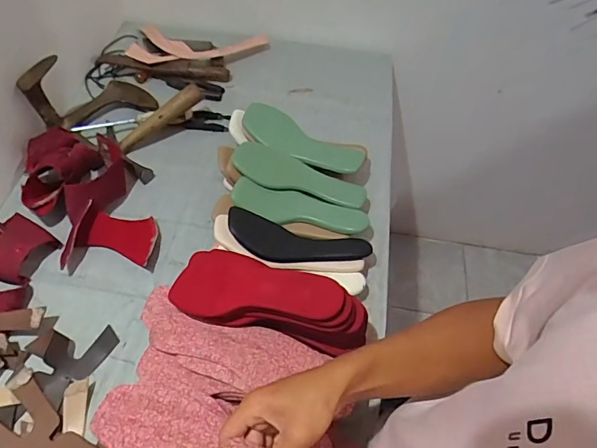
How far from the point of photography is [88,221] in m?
0.727

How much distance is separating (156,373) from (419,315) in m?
1.141

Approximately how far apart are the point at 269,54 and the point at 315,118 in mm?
227

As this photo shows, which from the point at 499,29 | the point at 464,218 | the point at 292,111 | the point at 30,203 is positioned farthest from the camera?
the point at 464,218

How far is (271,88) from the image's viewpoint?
1.003 meters

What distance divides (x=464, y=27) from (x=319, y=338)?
0.934 m

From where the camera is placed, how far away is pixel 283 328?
60.3cm

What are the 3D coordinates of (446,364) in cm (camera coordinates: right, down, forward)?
(14.1, 13.5, 43.6)

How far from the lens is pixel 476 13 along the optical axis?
1.105 meters

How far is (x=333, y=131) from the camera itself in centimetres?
103.4

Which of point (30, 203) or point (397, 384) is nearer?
point (397, 384)

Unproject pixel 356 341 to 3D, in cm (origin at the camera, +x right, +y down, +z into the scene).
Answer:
(7.6, 15.6, 59.8)

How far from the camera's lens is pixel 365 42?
1096 millimetres

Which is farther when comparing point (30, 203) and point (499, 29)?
point (499, 29)

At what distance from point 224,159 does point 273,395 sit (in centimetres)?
49.4

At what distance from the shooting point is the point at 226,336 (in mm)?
599

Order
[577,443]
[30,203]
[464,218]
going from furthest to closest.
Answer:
[464,218]
[30,203]
[577,443]

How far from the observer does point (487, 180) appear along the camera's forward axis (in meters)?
1.678

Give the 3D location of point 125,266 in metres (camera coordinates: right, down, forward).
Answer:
(-0.288, 0.070, 0.722)

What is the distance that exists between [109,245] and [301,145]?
0.382 meters

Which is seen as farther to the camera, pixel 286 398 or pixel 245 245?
pixel 245 245

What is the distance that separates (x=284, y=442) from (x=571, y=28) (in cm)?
135.4

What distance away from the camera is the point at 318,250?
713mm
